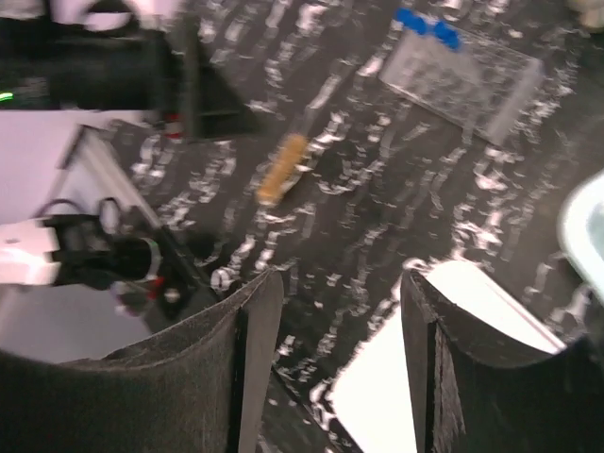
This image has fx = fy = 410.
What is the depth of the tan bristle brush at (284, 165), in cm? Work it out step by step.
True size ≈ 10.0 cm
Endpoints: (263, 204), (302, 135)
Apparent size = √((302 - 263)² + (204 - 135)²) = 79 px
Depth = focal length × true size / apparent size = 410 × 10.0 / 79 = 51.9 cm
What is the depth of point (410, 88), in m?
0.42
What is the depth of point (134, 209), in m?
0.64
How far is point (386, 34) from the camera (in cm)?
46.0
